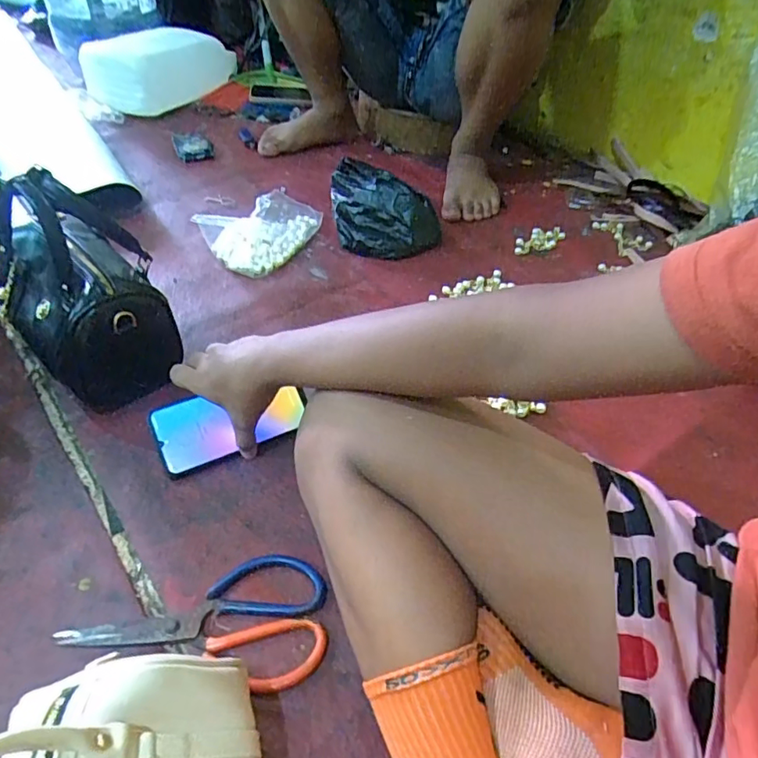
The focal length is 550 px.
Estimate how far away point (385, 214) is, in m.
0.84
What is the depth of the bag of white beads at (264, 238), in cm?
85.7
